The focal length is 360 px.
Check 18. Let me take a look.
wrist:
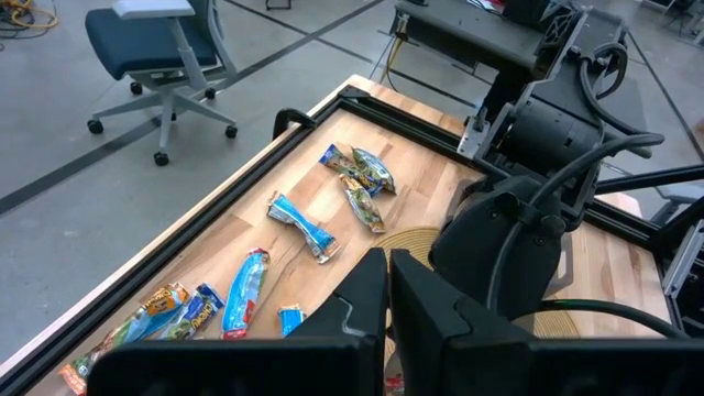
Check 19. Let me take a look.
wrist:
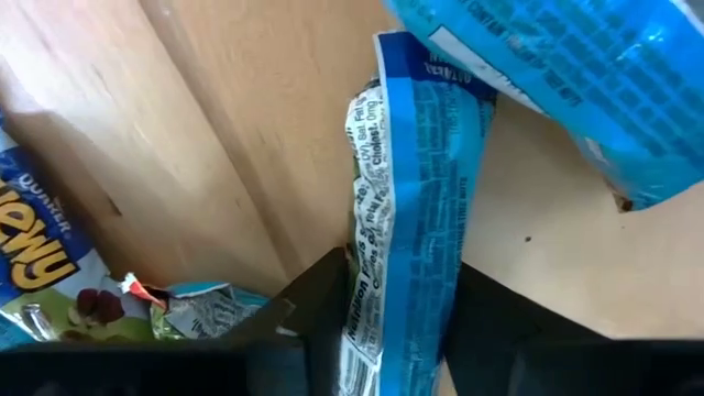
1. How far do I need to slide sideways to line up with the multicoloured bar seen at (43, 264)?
left 85 mm
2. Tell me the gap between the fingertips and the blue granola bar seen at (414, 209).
44 mm
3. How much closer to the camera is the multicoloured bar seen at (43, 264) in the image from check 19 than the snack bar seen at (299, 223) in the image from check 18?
437 mm
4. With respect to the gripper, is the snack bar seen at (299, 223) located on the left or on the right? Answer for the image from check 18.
left
